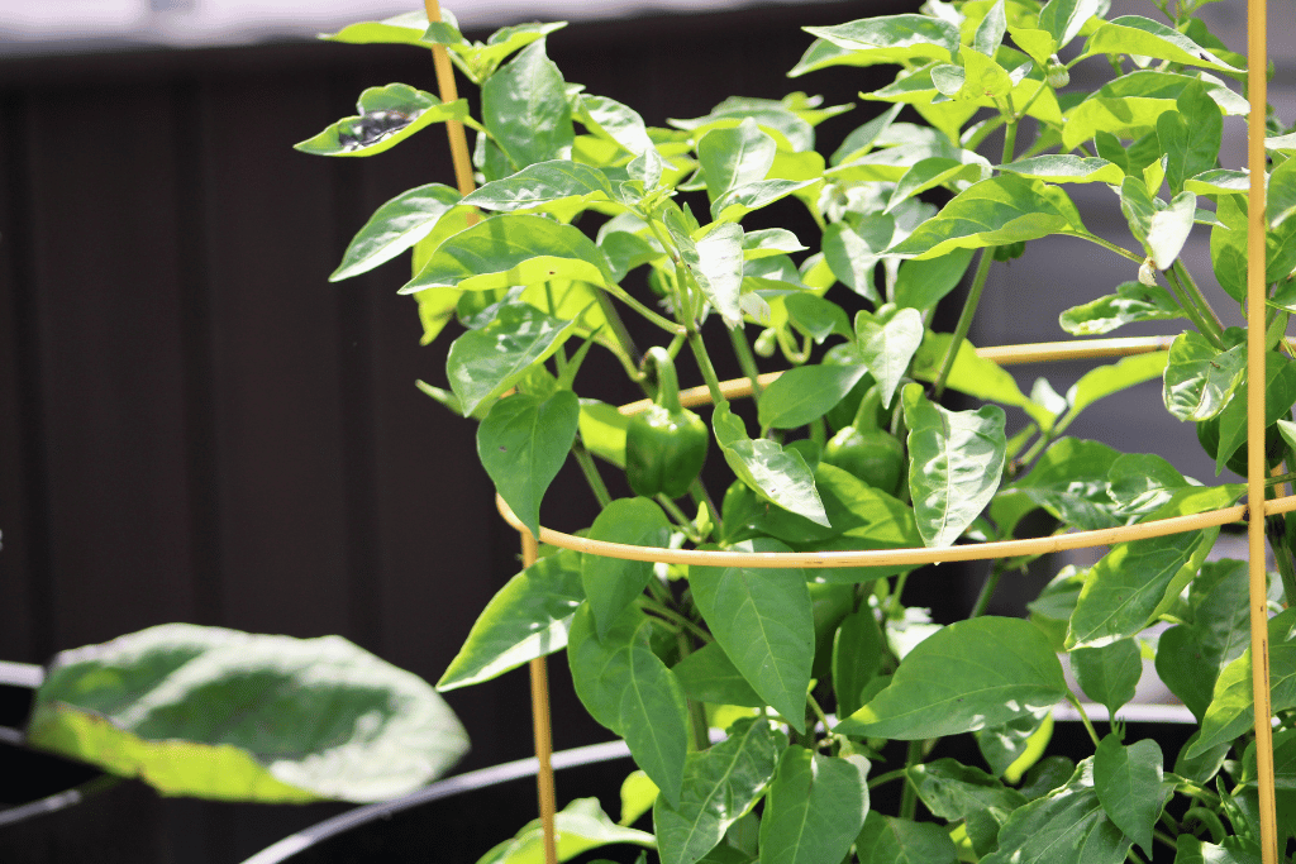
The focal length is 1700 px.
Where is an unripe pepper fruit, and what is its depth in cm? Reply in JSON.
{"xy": [665, 437], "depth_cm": 73.9}
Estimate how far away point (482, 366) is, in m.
0.702
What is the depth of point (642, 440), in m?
0.744
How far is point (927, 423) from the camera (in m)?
0.729
